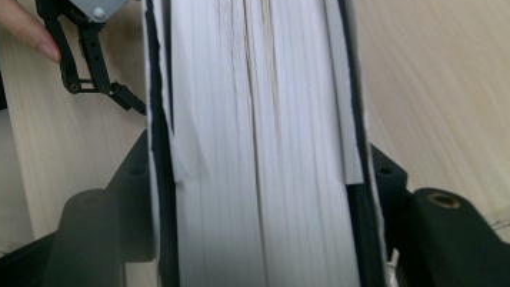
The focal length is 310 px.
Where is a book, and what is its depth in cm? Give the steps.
Pixel: (257, 109)
Opposite edges: (168, 128), (355, 124)
Size in pixels = √((355 − 168)² + (128 − 124)²) = 187 px
Physical size ≈ 4.2 cm
Depth = focal length × physical size ÷ size in pixels = 310 × 4.2 ÷ 187 = 7.0 cm
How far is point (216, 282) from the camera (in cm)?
6.6
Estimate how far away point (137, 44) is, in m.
0.300
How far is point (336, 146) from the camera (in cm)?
7.0
